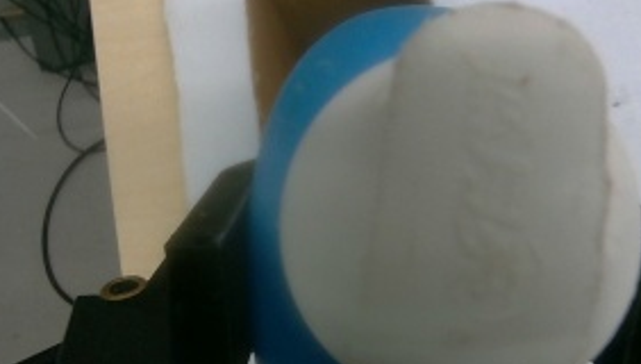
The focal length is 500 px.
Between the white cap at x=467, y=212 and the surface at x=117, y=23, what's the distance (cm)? 50.8cm
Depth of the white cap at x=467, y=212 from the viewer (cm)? 5.6cm
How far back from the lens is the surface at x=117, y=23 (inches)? 19.3in
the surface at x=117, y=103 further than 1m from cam no
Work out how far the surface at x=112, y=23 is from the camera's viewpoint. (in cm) 49.1cm
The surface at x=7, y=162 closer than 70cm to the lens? no
